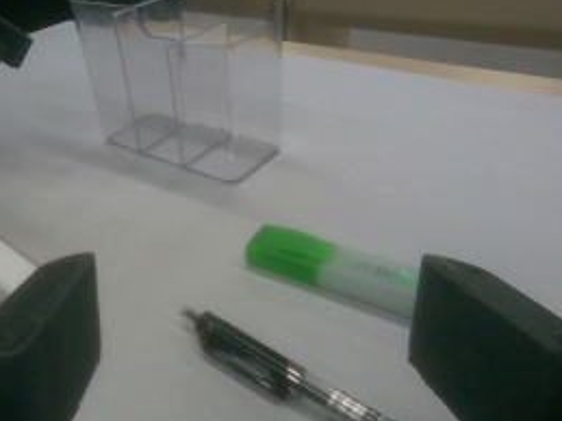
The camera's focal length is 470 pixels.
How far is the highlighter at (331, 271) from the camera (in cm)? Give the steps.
Actual size ≈ 2.3 cm
Edges: (325, 290), (340, 245)
Size in the image = √((340 − 325)² + (290 − 245)²) = 47 px
Distance from the camera = focal length × actual size ÷ size in the image = 470 × 2.3 ÷ 47 = 23.0 cm
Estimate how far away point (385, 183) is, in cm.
29.1
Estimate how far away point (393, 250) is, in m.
0.243
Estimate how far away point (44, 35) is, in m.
0.614
